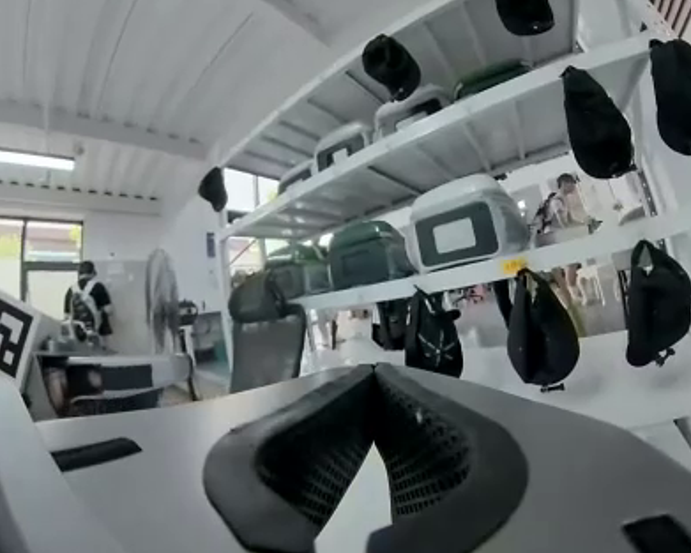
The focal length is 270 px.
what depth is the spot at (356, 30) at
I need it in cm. 133.2cm, roughly.
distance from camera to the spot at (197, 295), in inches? 154.9in from the camera.
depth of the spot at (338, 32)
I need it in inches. Its depth is about 55.3in.
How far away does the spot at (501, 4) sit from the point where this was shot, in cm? It's roughly 40.8cm from the lens.
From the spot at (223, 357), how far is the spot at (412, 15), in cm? That's roughly 447.5cm.
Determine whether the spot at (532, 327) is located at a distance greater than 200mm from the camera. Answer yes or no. Yes.
